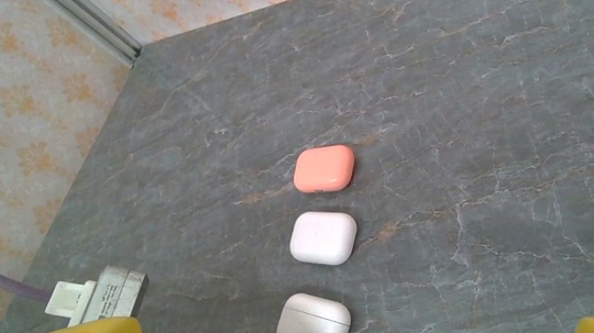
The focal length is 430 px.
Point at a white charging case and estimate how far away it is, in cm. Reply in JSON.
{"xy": [322, 239], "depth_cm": 35.9}
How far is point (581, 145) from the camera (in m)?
0.313
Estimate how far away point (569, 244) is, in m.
0.286
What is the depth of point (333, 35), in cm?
51.8
